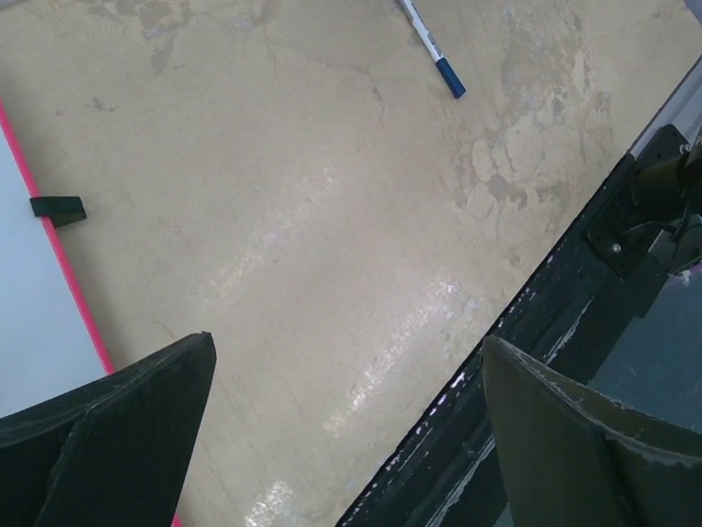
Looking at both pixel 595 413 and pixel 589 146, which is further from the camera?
pixel 589 146

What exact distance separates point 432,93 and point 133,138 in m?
0.275

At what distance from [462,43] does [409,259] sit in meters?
0.237

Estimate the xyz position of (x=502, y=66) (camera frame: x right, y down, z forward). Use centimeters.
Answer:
(16.1, -20.8, 49.2)

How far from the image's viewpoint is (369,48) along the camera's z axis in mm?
450

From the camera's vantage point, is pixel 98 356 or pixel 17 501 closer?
pixel 17 501

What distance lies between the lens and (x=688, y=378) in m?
0.492

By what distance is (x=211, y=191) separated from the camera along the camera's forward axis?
39.0 centimetres

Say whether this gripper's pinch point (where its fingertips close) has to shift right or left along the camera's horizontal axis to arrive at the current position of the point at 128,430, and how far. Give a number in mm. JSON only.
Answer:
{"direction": "left", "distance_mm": 43}

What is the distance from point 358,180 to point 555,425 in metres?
0.358

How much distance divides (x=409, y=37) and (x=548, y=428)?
455 mm

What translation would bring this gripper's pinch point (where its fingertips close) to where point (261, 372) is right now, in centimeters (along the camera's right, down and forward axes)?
(-7.0, 6.2, 23.3)

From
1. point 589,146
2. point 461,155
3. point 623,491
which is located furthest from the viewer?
point 589,146

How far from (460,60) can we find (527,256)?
21.0cm

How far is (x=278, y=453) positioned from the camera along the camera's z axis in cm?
37.5

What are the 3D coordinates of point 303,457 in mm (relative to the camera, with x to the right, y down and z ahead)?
(-38, 156, 380)

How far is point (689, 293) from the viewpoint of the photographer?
510mm

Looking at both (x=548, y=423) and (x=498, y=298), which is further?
(x=498, y=298)

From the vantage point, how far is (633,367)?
474 mm

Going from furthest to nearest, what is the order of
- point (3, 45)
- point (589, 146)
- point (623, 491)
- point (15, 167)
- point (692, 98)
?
point (692, 98)
point (589, 146)
point (3, 45)
point (15, 167)
point (623, 491)

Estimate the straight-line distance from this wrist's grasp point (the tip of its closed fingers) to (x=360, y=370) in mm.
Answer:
264

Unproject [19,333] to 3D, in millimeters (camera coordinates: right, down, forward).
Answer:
(-205, 43, 296)

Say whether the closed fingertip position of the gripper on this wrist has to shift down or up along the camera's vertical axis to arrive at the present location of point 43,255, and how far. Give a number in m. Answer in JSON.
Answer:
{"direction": "up", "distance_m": 0.031}

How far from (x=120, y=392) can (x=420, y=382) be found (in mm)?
349

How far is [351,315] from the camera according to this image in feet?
1.338

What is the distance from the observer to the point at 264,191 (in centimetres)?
40.3

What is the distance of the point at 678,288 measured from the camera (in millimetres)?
507
